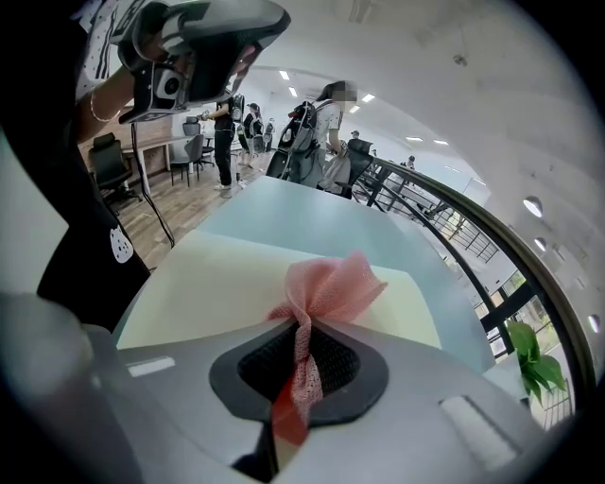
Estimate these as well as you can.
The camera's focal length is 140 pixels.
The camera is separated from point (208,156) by 3.04 metres.
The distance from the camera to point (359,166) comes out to 1.47 metres.
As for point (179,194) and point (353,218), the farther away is point (179,194).
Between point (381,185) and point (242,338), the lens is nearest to point (242,338).
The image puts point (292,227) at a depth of 0.33 metres.
